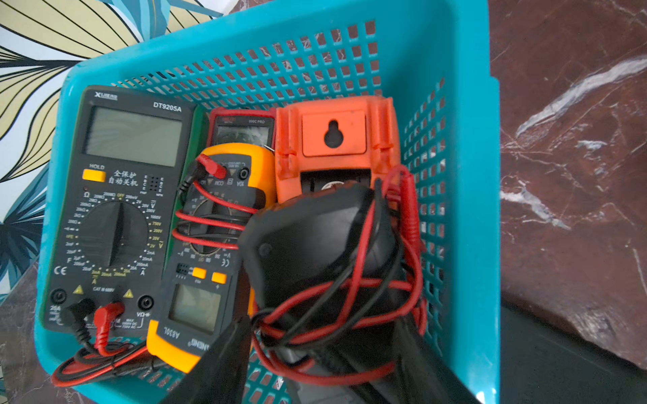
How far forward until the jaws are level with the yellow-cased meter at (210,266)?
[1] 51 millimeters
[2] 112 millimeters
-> [1]
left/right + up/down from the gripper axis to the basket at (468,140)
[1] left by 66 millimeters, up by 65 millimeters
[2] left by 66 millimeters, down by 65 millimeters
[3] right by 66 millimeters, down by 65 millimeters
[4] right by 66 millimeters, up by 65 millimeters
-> [4]
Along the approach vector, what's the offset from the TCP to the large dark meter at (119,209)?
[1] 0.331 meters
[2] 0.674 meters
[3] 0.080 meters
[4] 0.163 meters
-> [3]
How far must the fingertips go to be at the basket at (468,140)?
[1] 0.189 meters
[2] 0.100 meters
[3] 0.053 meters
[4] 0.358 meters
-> [2]
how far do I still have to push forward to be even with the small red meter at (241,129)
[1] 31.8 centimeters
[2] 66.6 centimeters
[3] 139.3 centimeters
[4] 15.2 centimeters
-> [4]
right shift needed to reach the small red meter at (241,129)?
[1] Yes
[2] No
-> [2]
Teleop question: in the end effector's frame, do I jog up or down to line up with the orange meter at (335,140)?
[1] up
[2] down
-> [1]
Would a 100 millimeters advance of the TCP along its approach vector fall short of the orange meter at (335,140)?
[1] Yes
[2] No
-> [2]
